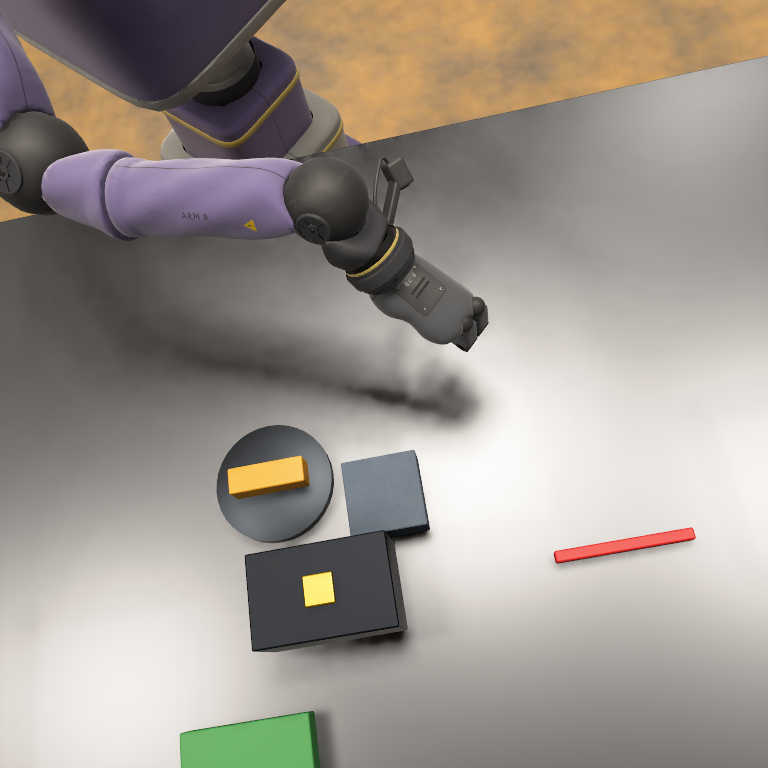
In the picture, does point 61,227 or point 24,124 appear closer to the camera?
point 24,124

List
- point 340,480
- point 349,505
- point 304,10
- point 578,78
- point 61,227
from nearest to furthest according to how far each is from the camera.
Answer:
point 349,505
point 340,480
point 61,227
point 578,78
point 304,10

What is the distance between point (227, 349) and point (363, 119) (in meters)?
1.373

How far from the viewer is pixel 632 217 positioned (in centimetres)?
86.4

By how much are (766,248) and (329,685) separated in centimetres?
68.3

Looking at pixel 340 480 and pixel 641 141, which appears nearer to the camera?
pixel 340 480

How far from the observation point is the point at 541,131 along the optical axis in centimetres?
92.5

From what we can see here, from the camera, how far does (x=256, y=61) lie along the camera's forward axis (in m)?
1.136

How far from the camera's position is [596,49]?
6.628 feet

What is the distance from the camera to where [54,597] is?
79.3 cm

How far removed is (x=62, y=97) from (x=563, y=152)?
74.60 inches

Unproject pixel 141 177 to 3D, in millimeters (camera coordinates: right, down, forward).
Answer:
(-208, -177, 616)

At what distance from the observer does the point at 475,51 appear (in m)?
2.075

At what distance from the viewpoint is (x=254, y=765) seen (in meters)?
0.681

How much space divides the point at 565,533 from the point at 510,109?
155.0 cm

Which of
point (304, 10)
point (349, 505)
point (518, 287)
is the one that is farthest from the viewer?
point (304, 10)

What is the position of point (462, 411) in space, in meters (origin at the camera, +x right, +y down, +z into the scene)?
(0.088, 0.031, 0.806)

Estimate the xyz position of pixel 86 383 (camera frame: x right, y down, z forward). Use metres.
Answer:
(-0.365, -0.001, 0.883)

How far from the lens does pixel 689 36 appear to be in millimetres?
1993

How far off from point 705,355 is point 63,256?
2.655 ft

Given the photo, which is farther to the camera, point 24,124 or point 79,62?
point 79,62

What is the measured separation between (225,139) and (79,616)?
0.736m

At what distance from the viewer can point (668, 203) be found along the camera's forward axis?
864mm
